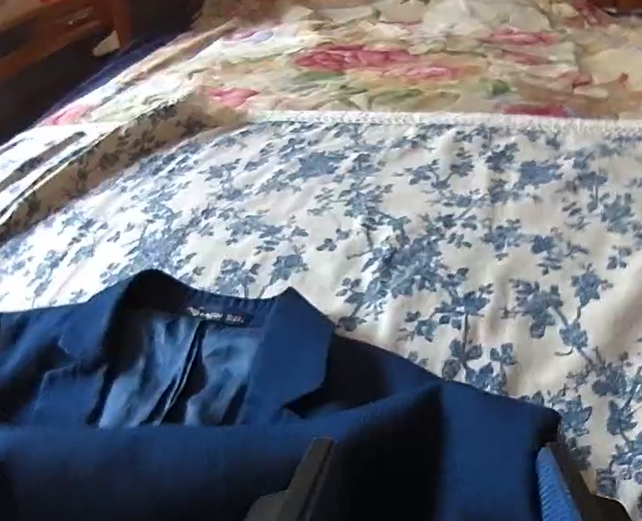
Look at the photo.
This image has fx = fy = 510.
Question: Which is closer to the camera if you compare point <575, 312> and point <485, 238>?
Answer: Point <575, 312>

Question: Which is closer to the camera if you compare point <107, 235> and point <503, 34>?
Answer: Point <107, 235>

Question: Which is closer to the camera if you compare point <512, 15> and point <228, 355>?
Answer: Point <228, 355>

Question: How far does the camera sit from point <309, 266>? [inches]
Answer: 15.3 inches

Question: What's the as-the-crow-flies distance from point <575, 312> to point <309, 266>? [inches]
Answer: 7.8 inches

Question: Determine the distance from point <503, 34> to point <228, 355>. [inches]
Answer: 40.7 inches

